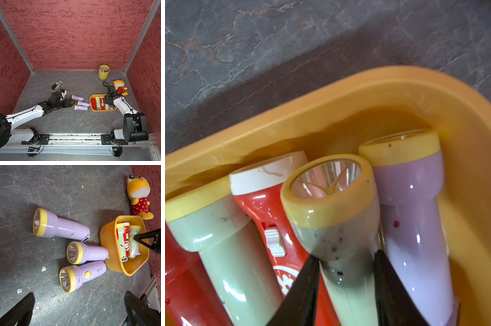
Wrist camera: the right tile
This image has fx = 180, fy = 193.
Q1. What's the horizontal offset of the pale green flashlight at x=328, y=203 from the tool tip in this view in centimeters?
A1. Left by 0.7 cm.

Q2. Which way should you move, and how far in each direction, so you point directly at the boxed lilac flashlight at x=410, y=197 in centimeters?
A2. Right by 3.4 cm and up by 2.9 cm.

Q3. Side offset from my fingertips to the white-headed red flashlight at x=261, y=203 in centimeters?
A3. Left by 4.7 cm.

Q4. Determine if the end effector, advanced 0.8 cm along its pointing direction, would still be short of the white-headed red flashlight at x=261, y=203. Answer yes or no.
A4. Yes.

